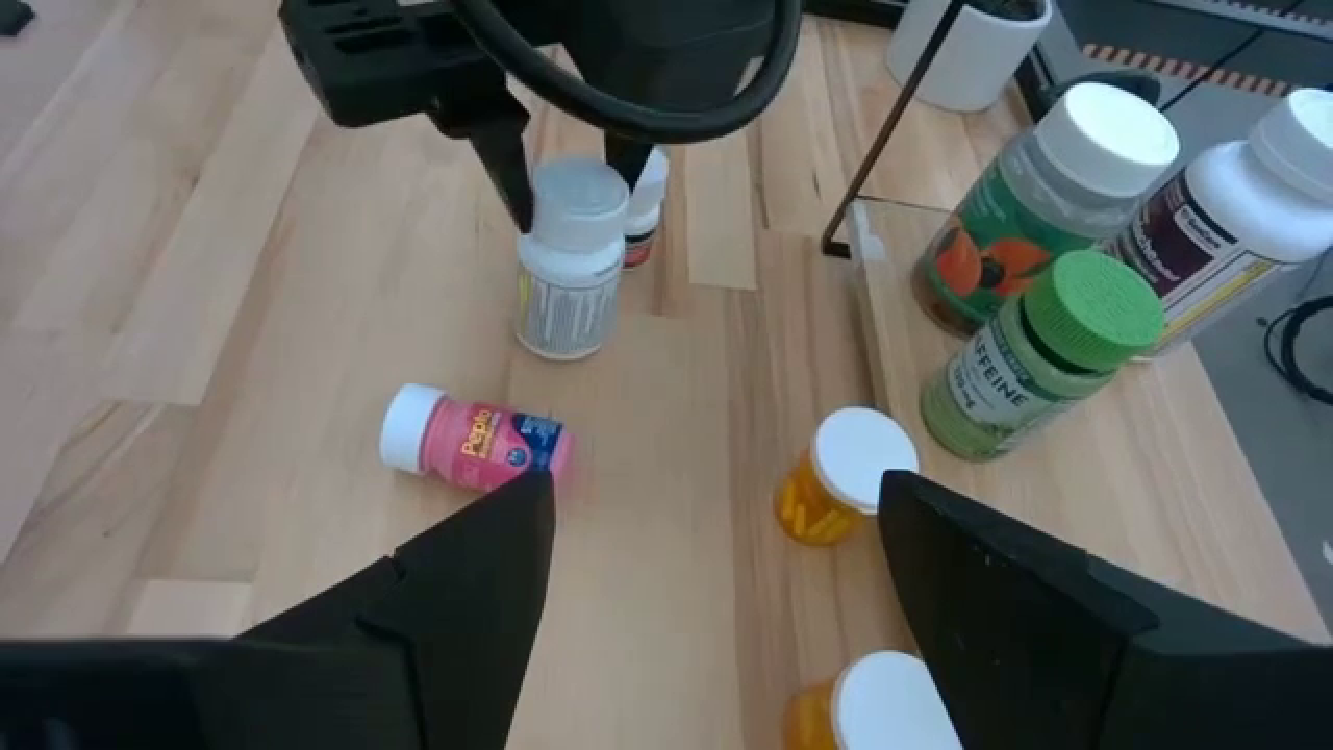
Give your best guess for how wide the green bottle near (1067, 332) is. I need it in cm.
~4.4 cm

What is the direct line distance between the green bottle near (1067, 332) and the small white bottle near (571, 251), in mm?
~196 mm

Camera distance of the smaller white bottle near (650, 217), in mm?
~357 mm

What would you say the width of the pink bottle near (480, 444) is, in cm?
~3.5 cm

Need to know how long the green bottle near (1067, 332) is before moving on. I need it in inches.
~4.0 in

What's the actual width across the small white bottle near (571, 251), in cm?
~4.5 cm

